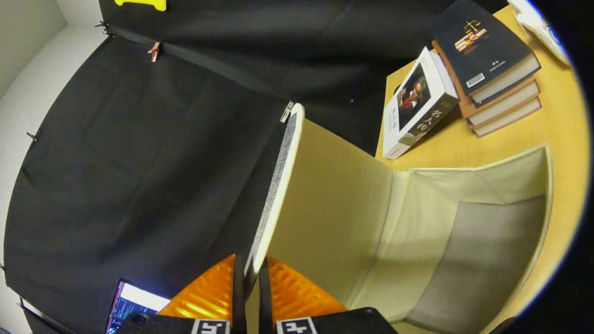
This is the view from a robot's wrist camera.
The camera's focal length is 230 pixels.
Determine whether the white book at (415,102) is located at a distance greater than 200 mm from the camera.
Yes.
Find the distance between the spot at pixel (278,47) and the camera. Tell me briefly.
Maybe 789 mm.
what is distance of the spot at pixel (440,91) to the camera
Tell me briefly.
Roughly 339 mm from the viewpoint.
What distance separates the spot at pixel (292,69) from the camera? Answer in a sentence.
Its depth is about 883 mm.
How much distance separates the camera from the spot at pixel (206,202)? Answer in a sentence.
The depth is 848 mm.
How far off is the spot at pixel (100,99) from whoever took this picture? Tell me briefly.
765 mm from the camera.
